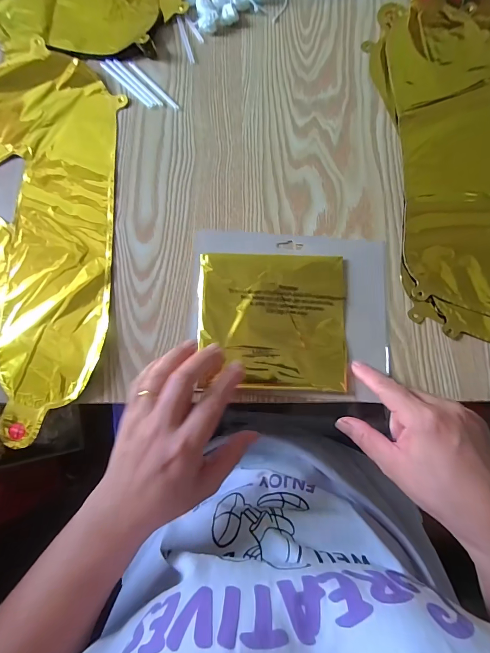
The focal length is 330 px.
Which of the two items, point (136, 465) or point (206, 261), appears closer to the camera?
point (136, 465)

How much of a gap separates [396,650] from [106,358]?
29.0 centimetres

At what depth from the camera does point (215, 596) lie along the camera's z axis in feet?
0.62

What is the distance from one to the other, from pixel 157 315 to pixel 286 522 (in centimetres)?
22.8

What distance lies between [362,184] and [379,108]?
0.10 m

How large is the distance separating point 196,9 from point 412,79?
26.9 centimetres

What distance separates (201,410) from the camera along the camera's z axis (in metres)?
0.25

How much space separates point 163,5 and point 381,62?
27.2cm

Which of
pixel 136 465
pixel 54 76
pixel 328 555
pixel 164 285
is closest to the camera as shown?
pixel 136 465

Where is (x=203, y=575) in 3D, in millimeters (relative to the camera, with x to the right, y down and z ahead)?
(-26, 156, 207)

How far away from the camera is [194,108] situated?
37.8cm

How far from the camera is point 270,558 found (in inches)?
10.73

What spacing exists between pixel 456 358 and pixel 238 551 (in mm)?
268

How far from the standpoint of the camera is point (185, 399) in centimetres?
24.8

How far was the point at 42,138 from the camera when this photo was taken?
1.201 feet

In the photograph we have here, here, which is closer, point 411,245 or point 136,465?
point 136,465

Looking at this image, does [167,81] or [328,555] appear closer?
[328,555]

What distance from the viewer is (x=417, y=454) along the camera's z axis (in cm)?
24.1

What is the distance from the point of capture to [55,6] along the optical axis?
15.81 inches

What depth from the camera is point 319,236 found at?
347 millimetres

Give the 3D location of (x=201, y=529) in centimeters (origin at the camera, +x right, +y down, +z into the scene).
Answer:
(-4.1, 19.1, 31.2)

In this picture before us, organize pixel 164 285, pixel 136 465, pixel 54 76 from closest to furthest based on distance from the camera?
pixel 136 465 → pixel 164 285 → pixel 54 76

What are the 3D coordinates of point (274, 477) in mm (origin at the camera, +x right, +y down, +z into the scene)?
(30, 157, 343)
